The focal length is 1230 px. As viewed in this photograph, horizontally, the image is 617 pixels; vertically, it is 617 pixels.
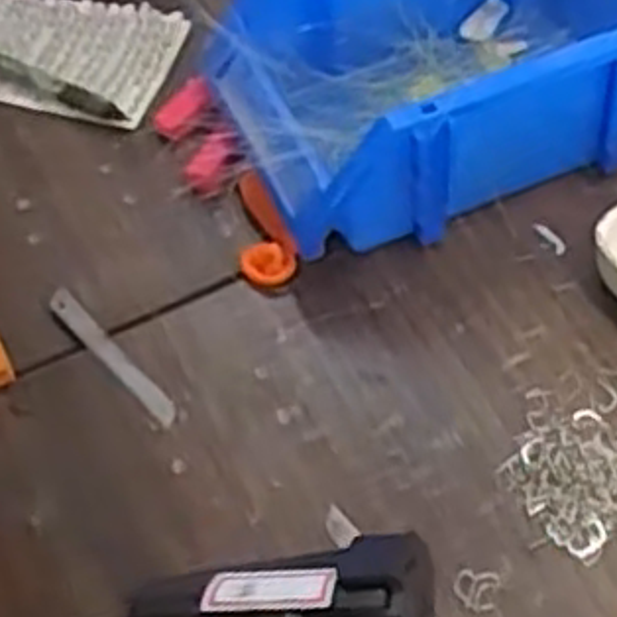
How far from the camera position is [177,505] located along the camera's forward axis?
1.506 feet

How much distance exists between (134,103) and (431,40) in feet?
0.467

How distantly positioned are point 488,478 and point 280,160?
0.148 m

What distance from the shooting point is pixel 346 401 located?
1.571 feet

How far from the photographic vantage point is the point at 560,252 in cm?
51.6

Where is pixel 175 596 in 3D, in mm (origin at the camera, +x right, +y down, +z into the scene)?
(-34, 74, 320)

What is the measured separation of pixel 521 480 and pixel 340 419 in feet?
0.240

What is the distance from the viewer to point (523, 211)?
1.730ft

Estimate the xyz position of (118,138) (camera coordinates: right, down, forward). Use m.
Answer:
(-0.087, -0.078, 0.571)

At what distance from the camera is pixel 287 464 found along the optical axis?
0.467 metres

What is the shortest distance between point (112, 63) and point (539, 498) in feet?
0.993

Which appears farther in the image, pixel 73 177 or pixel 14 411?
pixel 73 177

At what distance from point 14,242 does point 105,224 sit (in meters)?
0.039

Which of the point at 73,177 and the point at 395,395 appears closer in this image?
the point at 395,395

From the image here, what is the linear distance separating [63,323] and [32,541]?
9.6 centimetres

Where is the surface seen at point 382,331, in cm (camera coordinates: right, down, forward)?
(3.0, 0.9, 49.7)

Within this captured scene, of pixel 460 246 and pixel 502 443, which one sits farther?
pixel 460 246

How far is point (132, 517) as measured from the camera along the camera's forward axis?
45.7 cm

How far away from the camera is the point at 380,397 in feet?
1.570

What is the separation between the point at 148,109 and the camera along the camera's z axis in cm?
57.4

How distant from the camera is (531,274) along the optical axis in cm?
50.8
